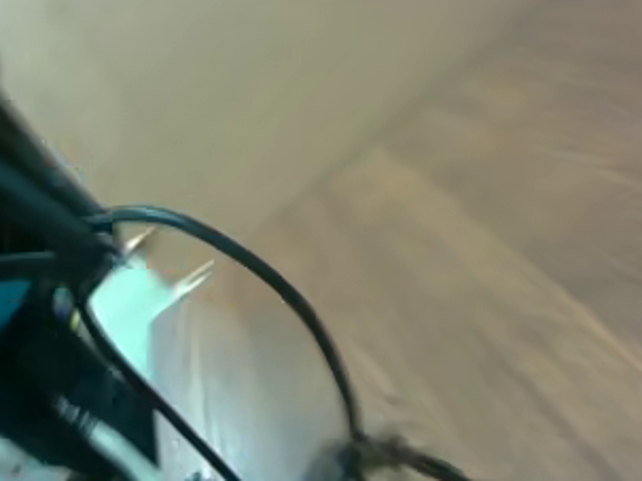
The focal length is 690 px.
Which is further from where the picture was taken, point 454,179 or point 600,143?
point 454,179

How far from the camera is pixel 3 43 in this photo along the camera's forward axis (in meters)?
0.85

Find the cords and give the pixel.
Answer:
(422, 465)

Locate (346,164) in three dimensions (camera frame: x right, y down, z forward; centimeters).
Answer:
(3.4, -11.0, 101.8)

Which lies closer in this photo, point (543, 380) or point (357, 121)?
point (543, 380)

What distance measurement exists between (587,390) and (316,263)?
0.41 metres

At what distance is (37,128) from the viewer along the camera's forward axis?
2.954ft

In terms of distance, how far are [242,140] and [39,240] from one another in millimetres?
775

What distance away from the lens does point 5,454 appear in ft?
1.45

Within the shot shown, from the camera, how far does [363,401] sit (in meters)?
0.62

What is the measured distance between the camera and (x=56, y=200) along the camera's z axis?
215 mm

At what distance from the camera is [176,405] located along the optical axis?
0.80 metres

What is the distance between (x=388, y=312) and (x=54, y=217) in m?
0.52

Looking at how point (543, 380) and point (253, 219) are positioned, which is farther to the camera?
point (253, 219)

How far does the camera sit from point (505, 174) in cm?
76.4

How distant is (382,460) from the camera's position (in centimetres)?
55.8

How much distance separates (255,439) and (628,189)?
0.41 m

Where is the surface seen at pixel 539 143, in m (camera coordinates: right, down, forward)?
(0.230, -0.103, 0.772)
